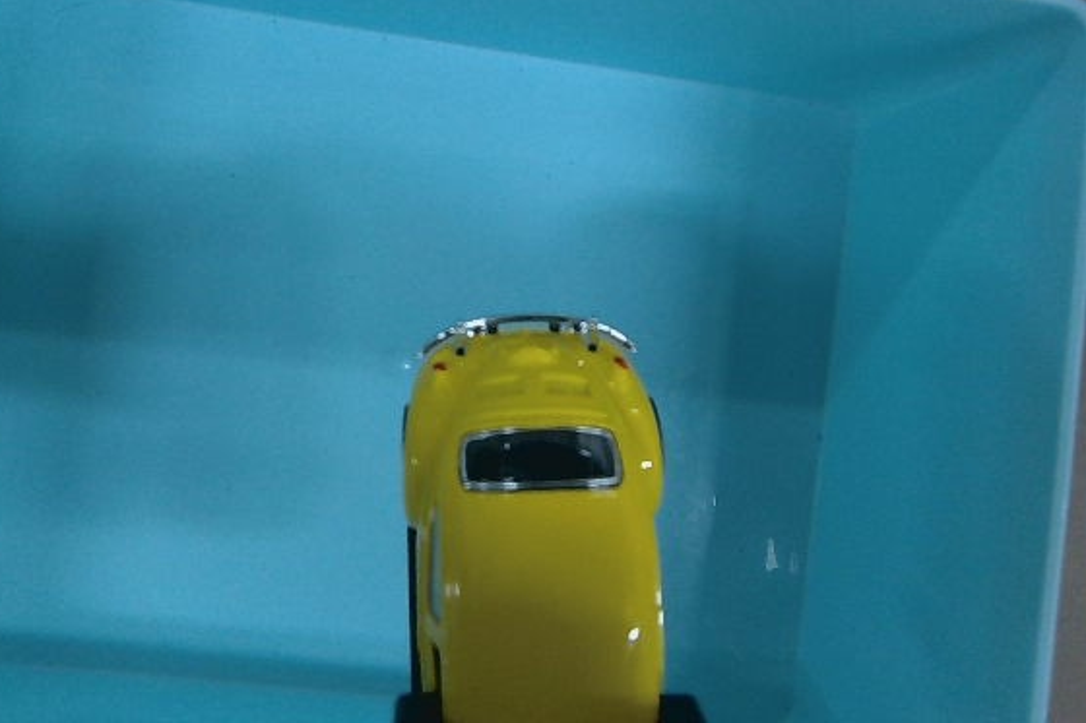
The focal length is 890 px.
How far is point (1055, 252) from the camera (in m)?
0.225
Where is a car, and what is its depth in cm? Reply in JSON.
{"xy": [542, 654], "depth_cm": 13.1}
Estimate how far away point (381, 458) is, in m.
0.299
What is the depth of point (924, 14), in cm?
23.3
